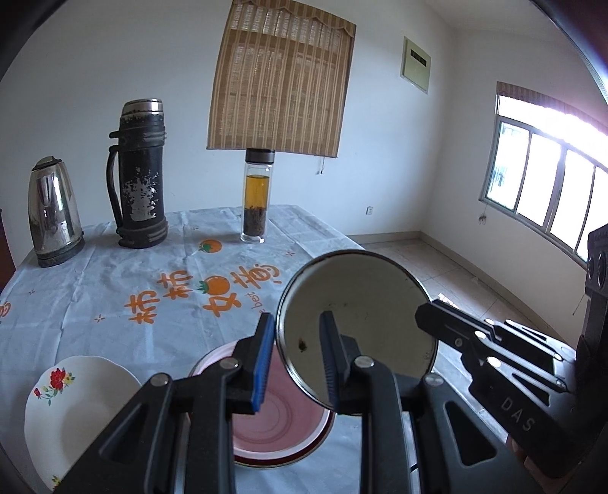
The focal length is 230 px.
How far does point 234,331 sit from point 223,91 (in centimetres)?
177.7

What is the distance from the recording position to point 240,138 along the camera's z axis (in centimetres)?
159.7

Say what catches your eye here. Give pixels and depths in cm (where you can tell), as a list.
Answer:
- worn black thermos (141, 179): 37.8 cm
- steel kettle (53, 217)
- cream enamel bowl (365, 327): 15.8 cm
- white flowered plate (76, 410)
- pink plate (281, 433): 17.3 cm
- glass tea bottle (258, 198)

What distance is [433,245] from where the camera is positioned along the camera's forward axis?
118.36 inches

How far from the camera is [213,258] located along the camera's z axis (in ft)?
1.484

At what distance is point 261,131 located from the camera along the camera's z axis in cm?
163.3

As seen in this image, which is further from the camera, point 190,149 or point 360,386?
point 190,149

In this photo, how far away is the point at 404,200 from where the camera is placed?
2691mm

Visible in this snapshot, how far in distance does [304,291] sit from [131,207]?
1.488ft

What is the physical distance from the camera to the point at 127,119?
1.003ft

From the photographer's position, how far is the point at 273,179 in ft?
6.167

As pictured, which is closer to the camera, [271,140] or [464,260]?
[271,140]

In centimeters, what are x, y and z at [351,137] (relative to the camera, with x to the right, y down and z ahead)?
(52.7, -117.7, 197.7)

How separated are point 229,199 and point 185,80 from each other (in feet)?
3.470

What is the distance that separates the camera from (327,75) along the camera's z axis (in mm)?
1557

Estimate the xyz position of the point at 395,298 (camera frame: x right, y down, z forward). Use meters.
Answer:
(0.069, 0.027, 0.153)

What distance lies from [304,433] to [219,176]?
1.824 metres

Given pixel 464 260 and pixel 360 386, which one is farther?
pixel 464 260
